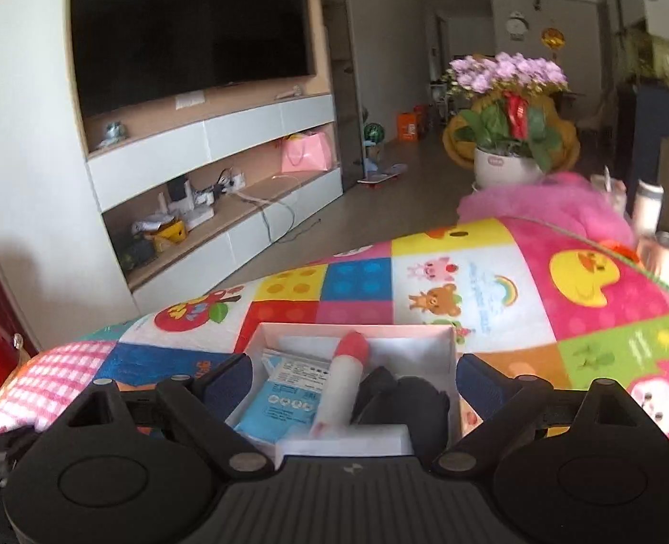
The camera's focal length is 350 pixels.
measured depth of the colourful blanket located at (609, 334) (mm) = 328
the white cardboard box located at (442, 334) range from camera (mm) = 314
distance camera to the flower pot located at (504, 167) (mm) = 965
viewer distance to the point at (317, 170) (mm) = 2246
viewer distance to the point at (183, 503) (mm) = 43
